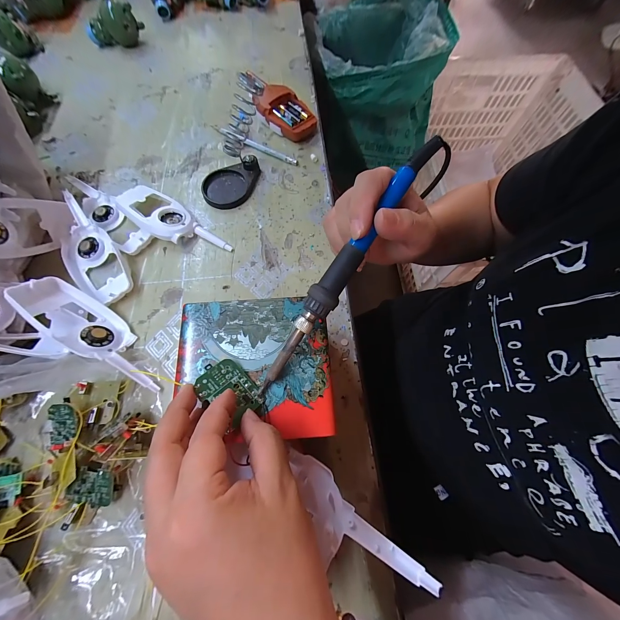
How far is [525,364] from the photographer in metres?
0.198

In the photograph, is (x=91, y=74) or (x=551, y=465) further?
(x=91, y=74)

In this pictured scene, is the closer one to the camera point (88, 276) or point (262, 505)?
point (262, 505)

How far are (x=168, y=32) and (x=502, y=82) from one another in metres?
1.159

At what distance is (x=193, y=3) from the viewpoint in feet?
1.930

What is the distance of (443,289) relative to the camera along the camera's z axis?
17.25 inches

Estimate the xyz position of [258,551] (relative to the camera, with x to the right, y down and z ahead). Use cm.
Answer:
(-2.1, 9.7, 10.5)

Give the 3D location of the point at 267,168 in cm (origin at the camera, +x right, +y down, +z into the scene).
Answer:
(-6.4, -21.6, 39.9)

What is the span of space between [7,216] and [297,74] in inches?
19.78

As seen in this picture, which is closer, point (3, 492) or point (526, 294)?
point (526, 294)

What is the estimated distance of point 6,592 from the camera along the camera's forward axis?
18.9 centimetres

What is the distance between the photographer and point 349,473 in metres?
0.249

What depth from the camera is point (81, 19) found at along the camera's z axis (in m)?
0.566

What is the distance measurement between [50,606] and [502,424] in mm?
391

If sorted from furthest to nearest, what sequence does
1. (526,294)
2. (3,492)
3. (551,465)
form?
(3,492) > (526,294) > (551,465)

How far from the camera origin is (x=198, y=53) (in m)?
0.525

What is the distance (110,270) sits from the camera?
0.332m

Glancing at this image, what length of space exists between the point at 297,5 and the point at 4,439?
2.962 ft

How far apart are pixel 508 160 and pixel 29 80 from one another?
5.126 ft

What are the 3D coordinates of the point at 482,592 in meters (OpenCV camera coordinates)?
(0.198, 0.324, 0.300)

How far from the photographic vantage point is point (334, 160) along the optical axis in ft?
2.400

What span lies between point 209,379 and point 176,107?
1.696 ft

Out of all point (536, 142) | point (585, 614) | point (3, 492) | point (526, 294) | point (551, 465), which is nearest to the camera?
point (551, 465)
